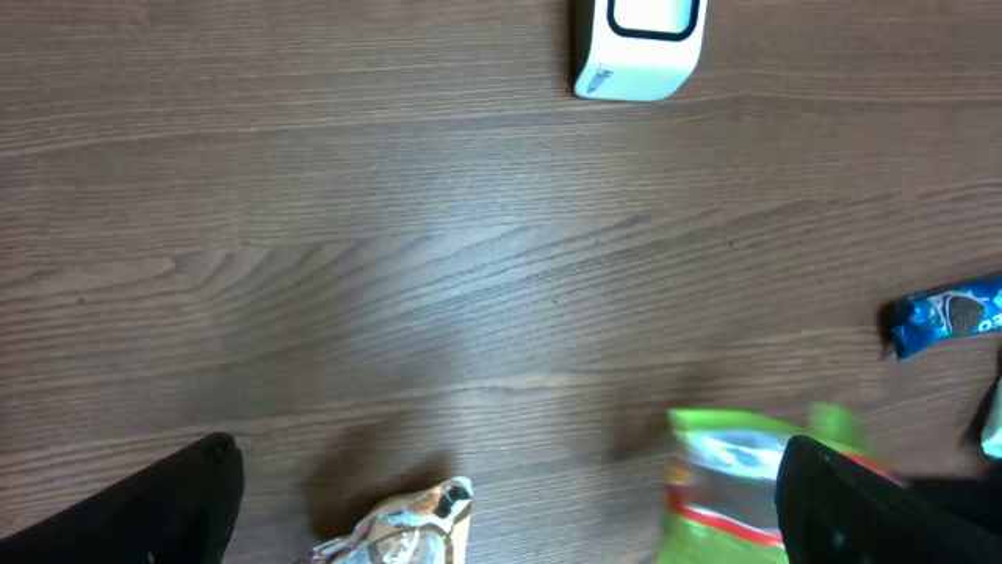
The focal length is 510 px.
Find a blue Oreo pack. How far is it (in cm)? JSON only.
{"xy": [958, 312], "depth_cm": 46.7}
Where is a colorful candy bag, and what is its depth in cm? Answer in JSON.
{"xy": [412, 531], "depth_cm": 34.1}
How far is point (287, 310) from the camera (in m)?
0.38
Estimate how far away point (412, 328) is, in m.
0.40
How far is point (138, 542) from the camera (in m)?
0.07
